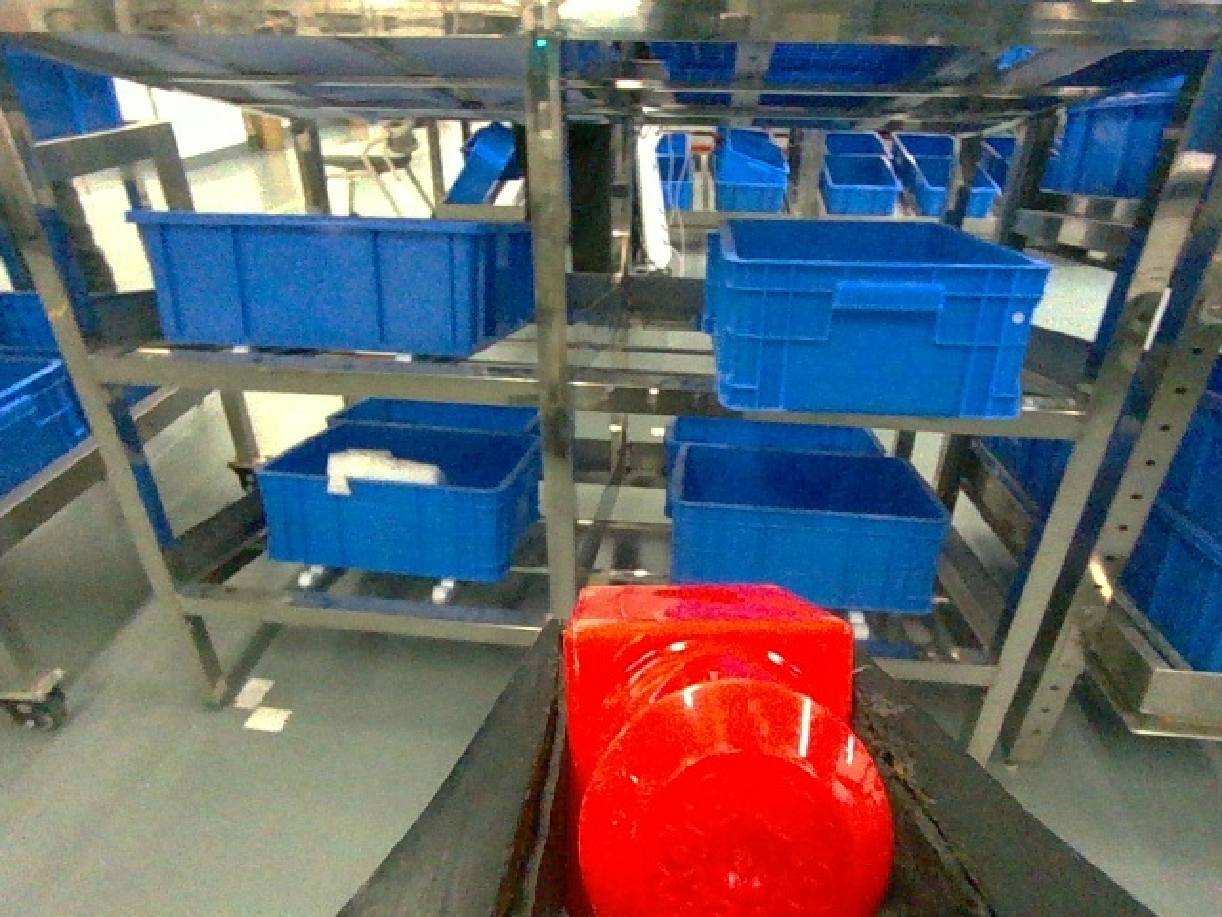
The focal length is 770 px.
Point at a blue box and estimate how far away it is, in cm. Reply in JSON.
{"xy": [430, 287], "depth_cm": 98.6}
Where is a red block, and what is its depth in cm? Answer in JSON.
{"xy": [732, 797], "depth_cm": 6.5}
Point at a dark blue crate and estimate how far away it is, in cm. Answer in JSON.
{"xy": [846, 530], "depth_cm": 116.8}
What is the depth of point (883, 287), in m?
0.75
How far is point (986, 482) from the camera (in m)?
1.59
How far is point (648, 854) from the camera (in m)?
0.07
